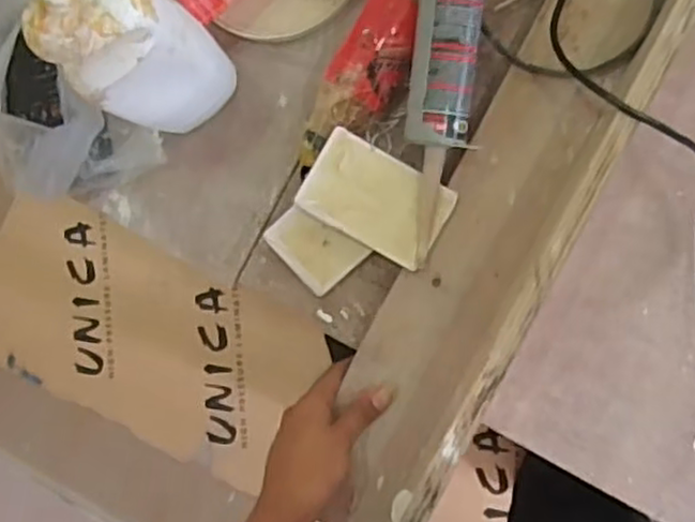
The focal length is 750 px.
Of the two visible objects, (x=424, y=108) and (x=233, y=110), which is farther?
(x=233, y=110)

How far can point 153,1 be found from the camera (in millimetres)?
488

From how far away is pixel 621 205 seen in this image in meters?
0.644

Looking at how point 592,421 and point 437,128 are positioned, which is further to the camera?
point 592,421

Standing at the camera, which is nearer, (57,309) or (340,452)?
(340,452)

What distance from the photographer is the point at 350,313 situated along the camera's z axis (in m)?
0.682

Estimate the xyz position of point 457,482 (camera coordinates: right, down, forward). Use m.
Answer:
(0.202, 0.404, 1.407)

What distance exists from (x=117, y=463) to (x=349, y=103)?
43.81 inches

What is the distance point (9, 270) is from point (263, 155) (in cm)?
101.2

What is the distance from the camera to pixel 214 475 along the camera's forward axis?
1.501 m

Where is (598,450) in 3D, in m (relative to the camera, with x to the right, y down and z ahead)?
(0.215, 0.162, 0.659)

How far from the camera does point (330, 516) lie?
653mm

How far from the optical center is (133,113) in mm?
575

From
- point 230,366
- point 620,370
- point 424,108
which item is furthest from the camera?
point 230,366

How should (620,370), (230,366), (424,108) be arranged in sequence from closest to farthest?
1. (424,108)
2. (620,370)
3. (230,366)

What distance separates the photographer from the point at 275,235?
0.671m

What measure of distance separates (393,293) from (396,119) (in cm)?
15.6

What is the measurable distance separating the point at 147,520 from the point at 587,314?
1.151 m

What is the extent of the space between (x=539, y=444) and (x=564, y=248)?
19.0cm

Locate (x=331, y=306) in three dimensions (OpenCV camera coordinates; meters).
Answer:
(-0.015, 0.040, 0.682)

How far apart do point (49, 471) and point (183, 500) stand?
27.4 centimetres

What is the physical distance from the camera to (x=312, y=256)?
0.674 metres

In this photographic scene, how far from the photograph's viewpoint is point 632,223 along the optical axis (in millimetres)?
646
